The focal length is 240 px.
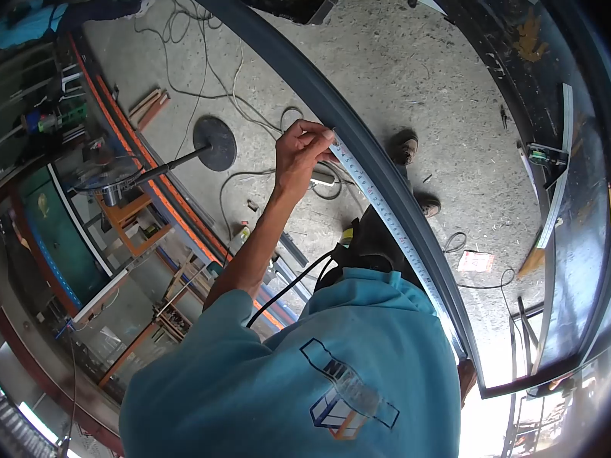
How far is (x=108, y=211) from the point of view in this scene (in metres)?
1.526

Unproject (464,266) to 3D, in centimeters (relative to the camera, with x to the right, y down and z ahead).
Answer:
(97.9, 23.3, 117.9)

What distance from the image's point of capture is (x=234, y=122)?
1253 millimetres

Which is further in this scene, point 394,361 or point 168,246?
point 168,246

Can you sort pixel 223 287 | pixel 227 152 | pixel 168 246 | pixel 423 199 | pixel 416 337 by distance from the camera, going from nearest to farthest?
pixel 416 337, pixel 223 287, pixel 423 199, pixel 227 152, pixel 168 246

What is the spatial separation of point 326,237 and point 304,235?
0.535 ft

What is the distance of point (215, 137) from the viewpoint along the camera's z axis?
1324 mm

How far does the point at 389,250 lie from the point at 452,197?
845 mm

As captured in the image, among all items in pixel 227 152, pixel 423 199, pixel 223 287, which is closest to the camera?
pixel 223 287

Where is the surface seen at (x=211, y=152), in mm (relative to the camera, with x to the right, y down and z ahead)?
(-609, -500, 1391)

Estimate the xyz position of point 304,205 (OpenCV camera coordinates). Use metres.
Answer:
(-0.008, -0.142, 1.414)

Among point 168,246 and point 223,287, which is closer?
point 223,287

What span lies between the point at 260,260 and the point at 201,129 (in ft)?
4.423

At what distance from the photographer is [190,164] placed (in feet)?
5.694

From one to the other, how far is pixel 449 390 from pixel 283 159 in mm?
388

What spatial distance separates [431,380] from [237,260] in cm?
31.9

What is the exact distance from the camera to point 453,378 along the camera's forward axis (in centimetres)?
22.3

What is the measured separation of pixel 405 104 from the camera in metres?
0.879

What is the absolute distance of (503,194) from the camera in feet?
2.846

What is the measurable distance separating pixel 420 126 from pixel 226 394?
1.142 m

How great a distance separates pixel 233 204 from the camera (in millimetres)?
1628

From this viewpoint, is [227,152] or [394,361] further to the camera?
[227,152]

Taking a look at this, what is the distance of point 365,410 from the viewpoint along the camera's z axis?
156mm
